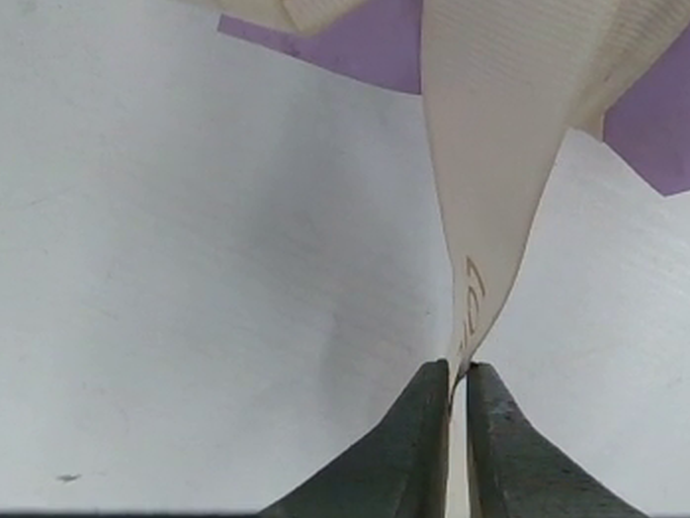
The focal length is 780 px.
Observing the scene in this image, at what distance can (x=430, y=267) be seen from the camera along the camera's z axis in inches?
6.74

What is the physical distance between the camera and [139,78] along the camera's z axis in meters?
0.167

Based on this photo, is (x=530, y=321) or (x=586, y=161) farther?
(x=530, y=321)

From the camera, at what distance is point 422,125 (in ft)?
0.512

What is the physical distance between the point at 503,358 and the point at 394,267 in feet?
0.110

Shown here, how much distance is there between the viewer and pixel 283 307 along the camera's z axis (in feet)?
0.609

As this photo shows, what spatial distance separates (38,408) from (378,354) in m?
0.098

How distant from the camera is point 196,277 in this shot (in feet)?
0.616

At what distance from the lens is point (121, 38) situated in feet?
0.538

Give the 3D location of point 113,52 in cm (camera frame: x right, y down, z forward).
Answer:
(-4.6, -4.1, 16.6)

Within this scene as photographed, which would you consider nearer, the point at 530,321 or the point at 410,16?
the point at 410,16

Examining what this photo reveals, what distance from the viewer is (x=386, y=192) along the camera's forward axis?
0.165m

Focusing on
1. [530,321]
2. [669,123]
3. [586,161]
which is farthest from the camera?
[530,321]

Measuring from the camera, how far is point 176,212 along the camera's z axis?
7.11 inches

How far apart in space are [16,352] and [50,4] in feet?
0.304

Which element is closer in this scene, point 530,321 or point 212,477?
point 530,321

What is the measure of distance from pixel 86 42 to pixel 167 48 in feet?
0.056

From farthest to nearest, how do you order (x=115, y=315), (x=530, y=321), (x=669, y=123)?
(x=115, y=315) → (x=530, y=321) → (x=669, y=123)

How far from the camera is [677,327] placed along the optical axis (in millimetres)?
163

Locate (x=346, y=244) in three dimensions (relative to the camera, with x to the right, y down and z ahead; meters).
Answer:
(0.001, -0.003, 0.174)

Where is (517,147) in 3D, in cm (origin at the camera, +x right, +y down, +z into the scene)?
(2.2, -1.4, 9.9)

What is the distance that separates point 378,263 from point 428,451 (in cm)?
7.8

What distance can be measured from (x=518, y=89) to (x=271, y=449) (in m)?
0.141
